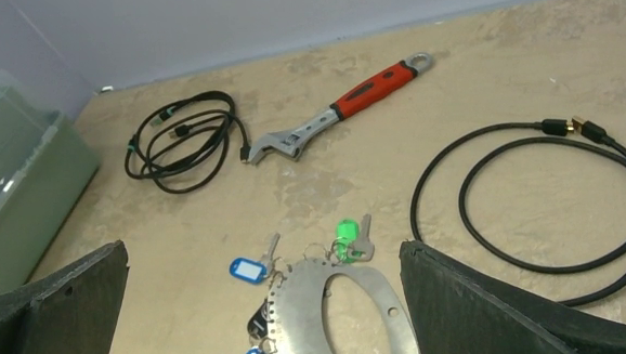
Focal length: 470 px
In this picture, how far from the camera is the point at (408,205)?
47.4 centimetres
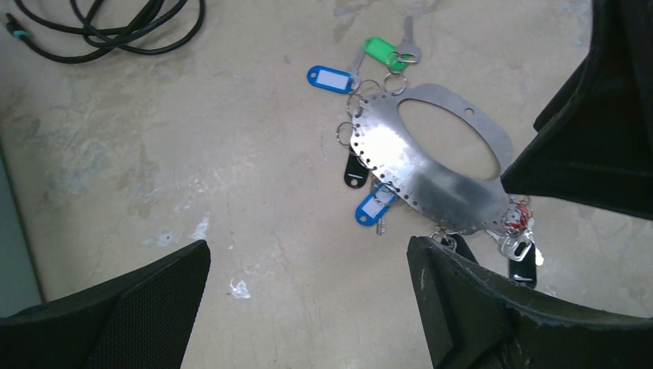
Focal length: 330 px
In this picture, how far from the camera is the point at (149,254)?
32.1 centimetres
